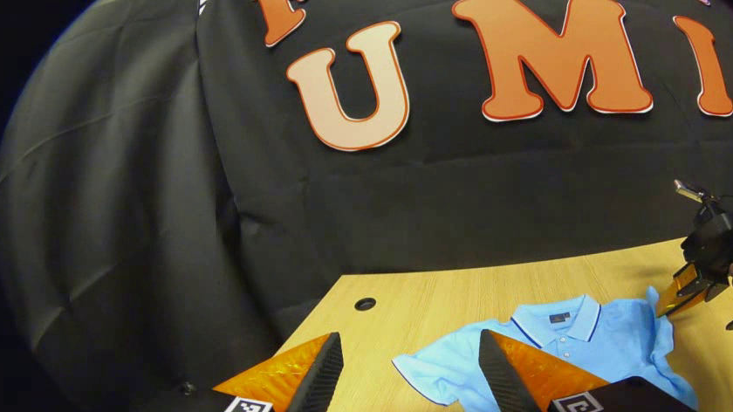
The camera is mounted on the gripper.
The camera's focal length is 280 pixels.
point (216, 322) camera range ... 0.645 m
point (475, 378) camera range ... 0.321 m
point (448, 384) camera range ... 0.328 m
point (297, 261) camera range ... 0.799 m
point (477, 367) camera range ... 0.344 m
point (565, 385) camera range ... 0.064 m
